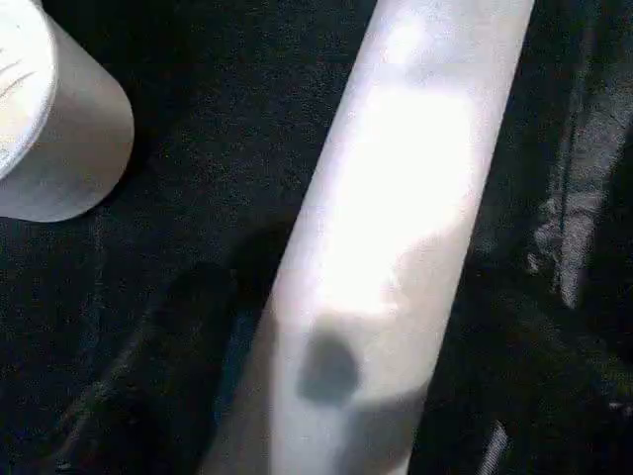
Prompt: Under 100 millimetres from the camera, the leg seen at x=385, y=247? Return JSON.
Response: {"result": true}

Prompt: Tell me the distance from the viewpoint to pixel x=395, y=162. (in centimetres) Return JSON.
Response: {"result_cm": 7.8}

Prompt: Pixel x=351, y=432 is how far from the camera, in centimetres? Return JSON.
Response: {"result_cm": 7.5}

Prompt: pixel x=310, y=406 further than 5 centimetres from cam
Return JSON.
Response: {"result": true}

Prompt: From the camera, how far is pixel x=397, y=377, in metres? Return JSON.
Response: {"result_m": 0.076}

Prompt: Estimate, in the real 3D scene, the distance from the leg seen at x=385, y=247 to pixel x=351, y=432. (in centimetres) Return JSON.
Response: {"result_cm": 3.6}

